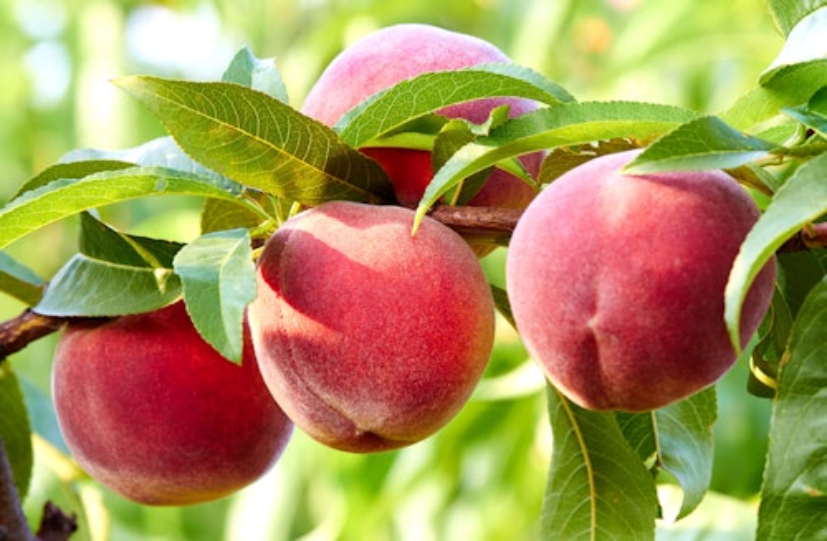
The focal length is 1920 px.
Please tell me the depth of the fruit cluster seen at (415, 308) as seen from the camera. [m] Approximately 0.537 m
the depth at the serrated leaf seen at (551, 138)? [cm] Approximately 52.2 cm
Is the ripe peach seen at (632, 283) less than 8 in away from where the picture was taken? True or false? False
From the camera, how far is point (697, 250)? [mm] Approximately 487 mm
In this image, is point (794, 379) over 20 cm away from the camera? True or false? True
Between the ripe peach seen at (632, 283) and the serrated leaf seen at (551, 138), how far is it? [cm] Approximately 5.4 cm
